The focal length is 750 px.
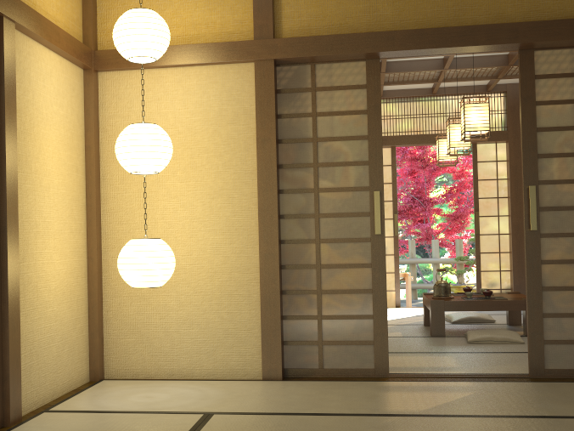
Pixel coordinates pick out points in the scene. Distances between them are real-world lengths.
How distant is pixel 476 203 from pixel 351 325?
5667 millimetres

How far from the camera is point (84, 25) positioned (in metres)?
5.36

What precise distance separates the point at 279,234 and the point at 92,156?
145cm

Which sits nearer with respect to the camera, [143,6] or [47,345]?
[47,345]

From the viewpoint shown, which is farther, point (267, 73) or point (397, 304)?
point (397, 304)

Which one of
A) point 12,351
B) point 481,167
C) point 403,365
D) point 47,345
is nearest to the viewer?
point 12,351

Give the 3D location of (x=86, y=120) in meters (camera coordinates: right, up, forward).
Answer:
(-1.44, 0.68, 5.34)

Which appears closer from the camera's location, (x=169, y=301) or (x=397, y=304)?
(x=169, y=301)

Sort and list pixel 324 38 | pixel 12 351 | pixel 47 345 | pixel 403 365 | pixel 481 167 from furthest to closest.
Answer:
pixel 481 167 → pixel 403 365 → pixel 324 38 → pixel 47 345 → pixel 12 351

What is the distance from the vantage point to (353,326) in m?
5.33

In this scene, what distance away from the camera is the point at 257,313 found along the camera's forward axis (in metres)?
5.27

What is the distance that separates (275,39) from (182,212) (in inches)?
54.0

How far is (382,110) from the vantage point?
34.7ft

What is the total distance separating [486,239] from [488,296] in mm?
3121

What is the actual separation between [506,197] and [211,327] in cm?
633

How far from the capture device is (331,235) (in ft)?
17.6

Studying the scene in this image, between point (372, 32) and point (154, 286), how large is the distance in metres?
2.26

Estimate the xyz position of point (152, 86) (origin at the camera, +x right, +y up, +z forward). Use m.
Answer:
(-0.97, 0.93, 5.40)

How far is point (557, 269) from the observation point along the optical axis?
5.20 metres

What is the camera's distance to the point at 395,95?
10.5 meters

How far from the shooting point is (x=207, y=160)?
17.5ft

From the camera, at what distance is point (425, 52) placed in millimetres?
5229

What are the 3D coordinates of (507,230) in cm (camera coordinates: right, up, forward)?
(300, -21, 1045)
